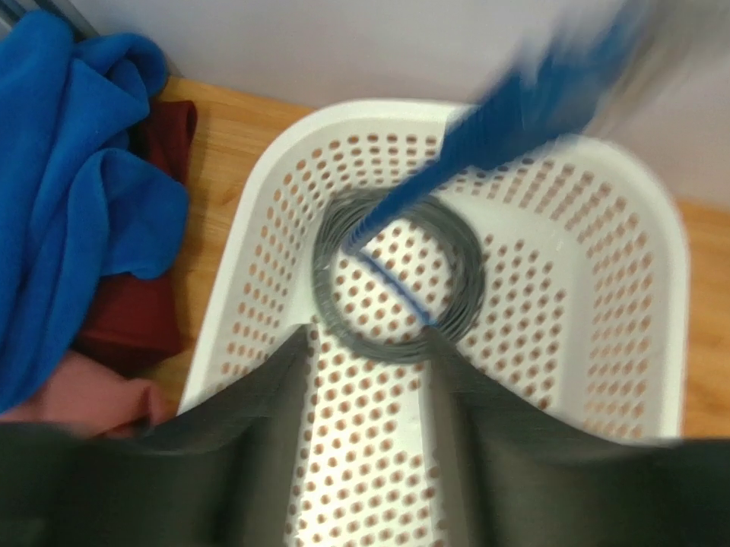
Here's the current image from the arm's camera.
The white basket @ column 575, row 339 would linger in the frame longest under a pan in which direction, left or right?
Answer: Right
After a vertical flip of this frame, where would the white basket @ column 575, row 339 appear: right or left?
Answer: Right
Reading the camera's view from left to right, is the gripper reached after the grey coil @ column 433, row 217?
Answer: No
